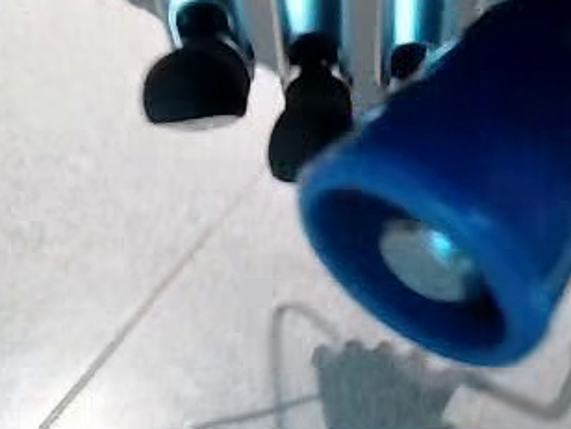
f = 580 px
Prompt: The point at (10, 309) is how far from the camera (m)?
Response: 0.369

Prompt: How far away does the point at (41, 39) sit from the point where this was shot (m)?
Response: 0.475

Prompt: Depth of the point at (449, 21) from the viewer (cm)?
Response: 12.3

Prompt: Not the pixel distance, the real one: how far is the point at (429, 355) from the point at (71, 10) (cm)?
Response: 38.1

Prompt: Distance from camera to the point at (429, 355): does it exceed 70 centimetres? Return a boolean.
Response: False

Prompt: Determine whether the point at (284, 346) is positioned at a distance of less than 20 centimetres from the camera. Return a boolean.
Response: False

